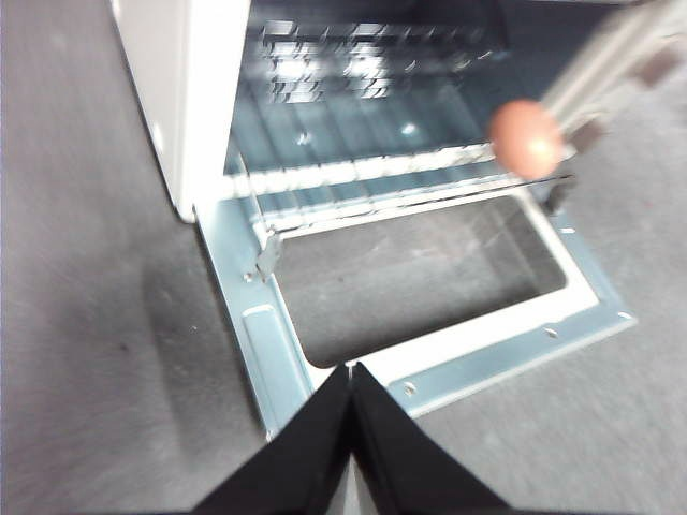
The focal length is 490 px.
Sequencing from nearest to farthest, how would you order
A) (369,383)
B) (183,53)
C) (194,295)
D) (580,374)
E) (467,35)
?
(369,383) < (183,53) < (194,295) < (580,374) < (467,35)

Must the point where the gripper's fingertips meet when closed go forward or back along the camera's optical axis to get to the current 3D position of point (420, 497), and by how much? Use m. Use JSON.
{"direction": "back", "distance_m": 0.057}

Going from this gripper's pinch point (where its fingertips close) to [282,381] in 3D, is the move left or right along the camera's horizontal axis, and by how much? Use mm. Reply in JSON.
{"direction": "left", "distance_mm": 39}

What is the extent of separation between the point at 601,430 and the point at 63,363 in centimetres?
36.9

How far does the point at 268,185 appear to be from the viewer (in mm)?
314

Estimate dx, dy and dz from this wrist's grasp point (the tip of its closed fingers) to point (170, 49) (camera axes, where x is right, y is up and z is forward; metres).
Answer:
(-0.084, 0.125, 0.102)

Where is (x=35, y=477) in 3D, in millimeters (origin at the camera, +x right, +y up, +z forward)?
(-157, -110, 242)

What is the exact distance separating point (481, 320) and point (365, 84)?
0.235 meters

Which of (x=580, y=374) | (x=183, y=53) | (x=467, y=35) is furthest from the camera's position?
(x=467, y=35)

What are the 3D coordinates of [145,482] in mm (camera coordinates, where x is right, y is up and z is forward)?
(-108, -118, 257)

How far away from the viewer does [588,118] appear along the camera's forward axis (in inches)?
15.80

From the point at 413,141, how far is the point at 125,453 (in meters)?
0.323

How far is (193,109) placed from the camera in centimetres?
22.9

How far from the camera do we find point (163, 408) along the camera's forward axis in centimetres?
27.8

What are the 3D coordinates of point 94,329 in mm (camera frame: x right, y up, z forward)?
(-150, -42, 286)

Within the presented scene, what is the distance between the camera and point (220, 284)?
0.284 metres

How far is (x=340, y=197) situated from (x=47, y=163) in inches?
7.75

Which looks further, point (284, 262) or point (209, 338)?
point (284, 262)

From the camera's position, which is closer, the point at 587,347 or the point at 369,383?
the point at 369,383

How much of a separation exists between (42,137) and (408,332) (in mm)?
288

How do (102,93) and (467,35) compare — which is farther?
(467,35)

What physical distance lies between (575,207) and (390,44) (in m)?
0.244

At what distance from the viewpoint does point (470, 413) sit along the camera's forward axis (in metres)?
0.341

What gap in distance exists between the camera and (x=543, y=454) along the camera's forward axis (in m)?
0.344

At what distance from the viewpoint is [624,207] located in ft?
1.700

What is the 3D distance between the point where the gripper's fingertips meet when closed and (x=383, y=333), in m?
0.228

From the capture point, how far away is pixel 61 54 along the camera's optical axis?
374mm
